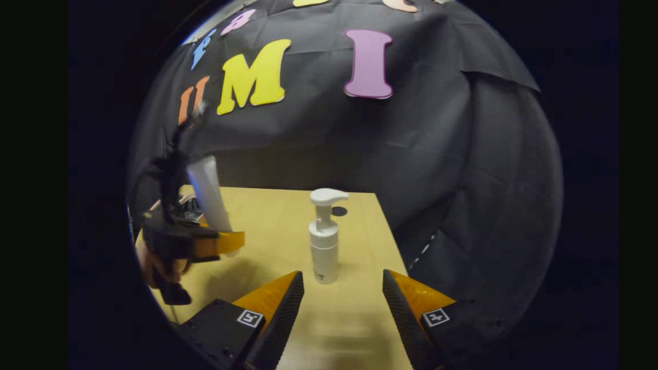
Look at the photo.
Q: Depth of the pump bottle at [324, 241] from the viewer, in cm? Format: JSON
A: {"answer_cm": 25.2}
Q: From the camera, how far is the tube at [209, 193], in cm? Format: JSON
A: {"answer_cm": 20.2}
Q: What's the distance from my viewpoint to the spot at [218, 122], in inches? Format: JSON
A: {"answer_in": 23.7}
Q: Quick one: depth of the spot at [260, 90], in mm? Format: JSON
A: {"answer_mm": 546}
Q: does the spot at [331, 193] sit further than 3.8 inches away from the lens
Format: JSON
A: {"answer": true}
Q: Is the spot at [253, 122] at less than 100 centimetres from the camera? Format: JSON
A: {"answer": true}
